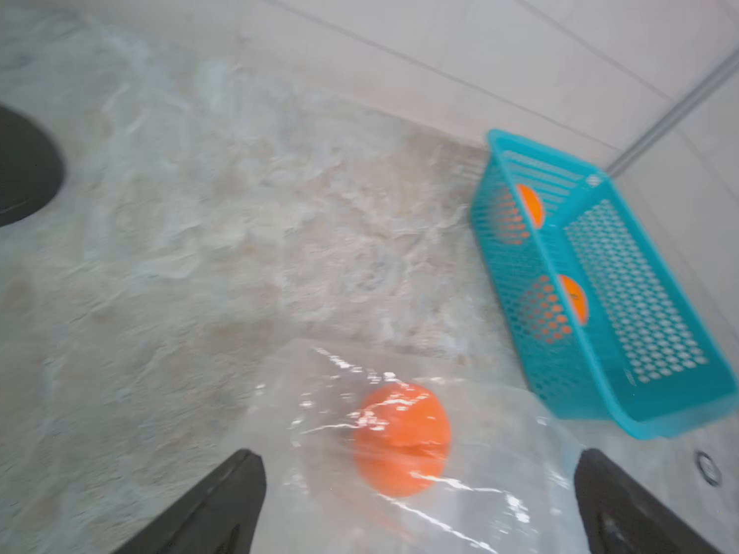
L/R offset to the orange at (404, 435) from the tips? Give it in cm. Answer in JSON. Count right as positive.

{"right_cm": -1.0}

Quick check: fingertips to the orange at (404, 435), along the approach axis, how far? Give it in cm. Answer in JSON.

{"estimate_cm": 9.8}

